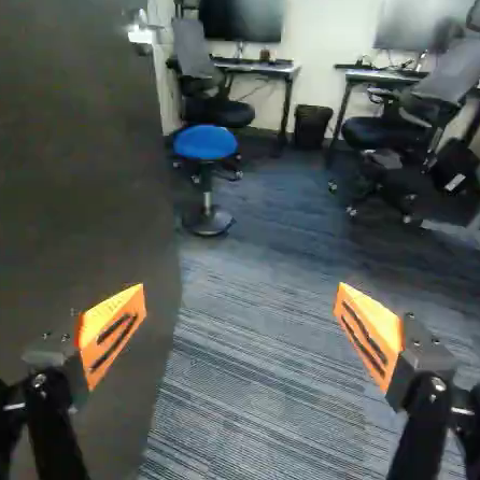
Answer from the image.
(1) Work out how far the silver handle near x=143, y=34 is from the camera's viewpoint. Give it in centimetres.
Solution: 53.0 cm
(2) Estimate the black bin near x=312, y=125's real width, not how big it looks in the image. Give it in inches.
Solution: 12.2 in
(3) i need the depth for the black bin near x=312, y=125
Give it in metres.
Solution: 2.540 m
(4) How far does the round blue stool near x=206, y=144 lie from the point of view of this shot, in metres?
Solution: 1.241 m
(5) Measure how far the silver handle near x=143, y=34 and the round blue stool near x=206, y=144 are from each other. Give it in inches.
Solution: 28.1 in
